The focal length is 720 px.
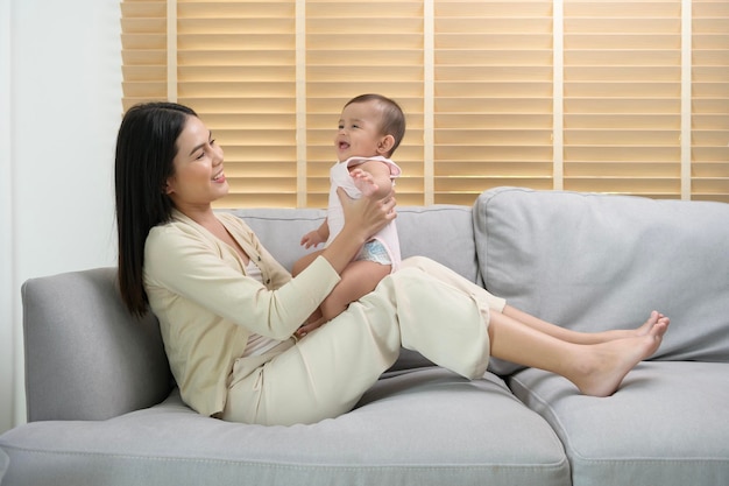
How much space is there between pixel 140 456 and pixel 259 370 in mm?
368

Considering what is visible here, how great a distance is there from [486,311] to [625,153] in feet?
4.60

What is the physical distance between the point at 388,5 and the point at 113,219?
1.34m

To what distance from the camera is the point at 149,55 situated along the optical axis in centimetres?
271

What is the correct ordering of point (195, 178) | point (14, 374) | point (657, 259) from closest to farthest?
point (195, 178) < point (657, 259) < point (14, 374)

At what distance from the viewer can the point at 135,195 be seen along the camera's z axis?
171 centimetres

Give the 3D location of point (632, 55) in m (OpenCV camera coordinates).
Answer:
(1.01, -0.71, 2.71)

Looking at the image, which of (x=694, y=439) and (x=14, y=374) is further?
(x=14, y=374)

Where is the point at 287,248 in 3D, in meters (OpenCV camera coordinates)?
(-0.23, 0.02, 2.15)

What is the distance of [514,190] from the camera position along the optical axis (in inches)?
87.8

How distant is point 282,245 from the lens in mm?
2158

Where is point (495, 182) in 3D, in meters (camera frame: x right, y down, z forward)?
(0.50, -0.23, 2.75)

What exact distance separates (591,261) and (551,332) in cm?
35

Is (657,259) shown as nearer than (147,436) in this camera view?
No

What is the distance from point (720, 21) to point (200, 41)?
197cm

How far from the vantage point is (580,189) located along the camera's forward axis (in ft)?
8.96

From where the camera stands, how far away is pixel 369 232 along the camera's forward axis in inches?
70.3

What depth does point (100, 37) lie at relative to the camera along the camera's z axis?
2797 millimetres

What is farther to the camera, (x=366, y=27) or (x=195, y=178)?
(x=366, y=27)

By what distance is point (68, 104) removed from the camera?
109 inches

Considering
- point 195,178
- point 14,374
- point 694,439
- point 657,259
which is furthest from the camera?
point 14,374

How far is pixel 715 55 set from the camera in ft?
8.87

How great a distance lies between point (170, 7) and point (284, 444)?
1935 mm
